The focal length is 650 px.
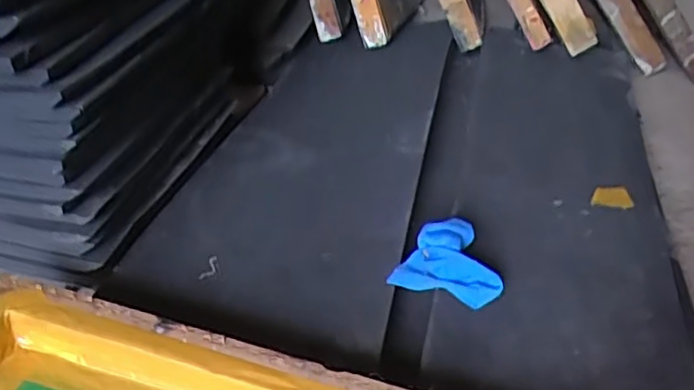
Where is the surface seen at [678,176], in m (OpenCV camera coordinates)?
(0.399, -0.022, 0.781)

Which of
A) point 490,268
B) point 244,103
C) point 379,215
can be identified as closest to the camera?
point 490,268

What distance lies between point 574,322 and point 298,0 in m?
0.665

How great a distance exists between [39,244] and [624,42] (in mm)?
844

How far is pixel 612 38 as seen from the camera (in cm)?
97.7

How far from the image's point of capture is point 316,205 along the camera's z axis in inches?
24.88

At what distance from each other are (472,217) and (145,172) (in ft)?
1.011

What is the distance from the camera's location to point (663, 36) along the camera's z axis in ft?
3.174

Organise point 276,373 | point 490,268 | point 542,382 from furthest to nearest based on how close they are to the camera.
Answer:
point 490,268 > point 542,382 > point 276,373

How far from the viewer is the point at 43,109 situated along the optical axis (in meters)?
0.472

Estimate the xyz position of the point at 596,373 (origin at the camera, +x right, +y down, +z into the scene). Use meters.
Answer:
(0.187, 0.134, 0.488)

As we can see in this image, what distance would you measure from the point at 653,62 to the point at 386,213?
619 millimetres

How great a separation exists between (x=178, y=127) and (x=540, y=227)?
365 mm

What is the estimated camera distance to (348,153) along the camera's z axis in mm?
715

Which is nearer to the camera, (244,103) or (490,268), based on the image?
(490,268)

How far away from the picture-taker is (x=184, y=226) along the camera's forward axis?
602 mm

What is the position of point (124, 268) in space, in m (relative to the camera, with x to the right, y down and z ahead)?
(-0.184, 0.061, 0.537)

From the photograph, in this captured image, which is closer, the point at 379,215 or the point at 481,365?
the point at 481,365

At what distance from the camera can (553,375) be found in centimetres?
48.5

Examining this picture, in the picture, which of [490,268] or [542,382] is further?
[490,268]

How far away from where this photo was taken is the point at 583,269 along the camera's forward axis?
0.578 metres

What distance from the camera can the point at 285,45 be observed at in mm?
901

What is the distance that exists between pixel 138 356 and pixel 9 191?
191 millimetres
